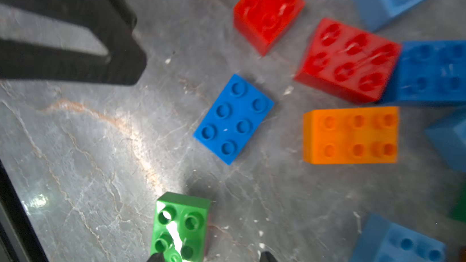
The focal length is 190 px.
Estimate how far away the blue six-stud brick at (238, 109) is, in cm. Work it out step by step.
Real size ≈ 4.8 cm
Endpoints: (210, 150), (255, 87)
Size in the image = √((255 − 210)² + (150 − 87)²) = 77 px
Distance = focal length × real size / size in the image = 190 × 4.8 / 77 = 11.8 cm
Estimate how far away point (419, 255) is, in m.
0.116
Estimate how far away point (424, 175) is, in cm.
13.1
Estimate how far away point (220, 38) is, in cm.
14.2
